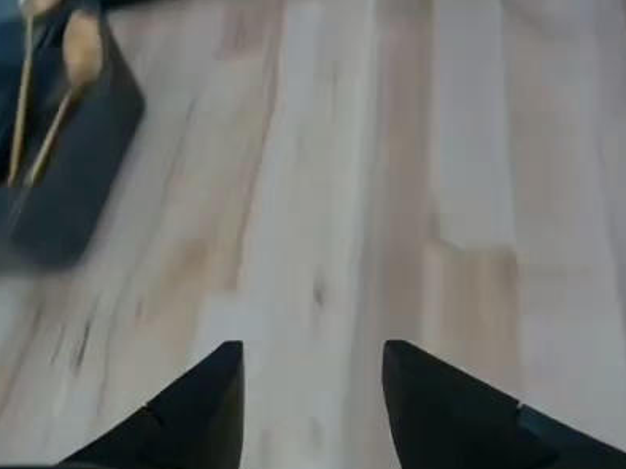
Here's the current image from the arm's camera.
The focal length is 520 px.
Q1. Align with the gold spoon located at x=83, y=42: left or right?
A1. Left

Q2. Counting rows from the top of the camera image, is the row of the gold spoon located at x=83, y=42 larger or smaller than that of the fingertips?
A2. Smaller

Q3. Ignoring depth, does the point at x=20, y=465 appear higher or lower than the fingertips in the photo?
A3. Lower

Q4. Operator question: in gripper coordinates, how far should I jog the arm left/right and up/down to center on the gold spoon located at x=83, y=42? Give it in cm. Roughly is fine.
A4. Left by 14 cm and up by 9 cm

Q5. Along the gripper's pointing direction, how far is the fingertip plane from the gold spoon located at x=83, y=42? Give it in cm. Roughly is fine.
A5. 31 cm

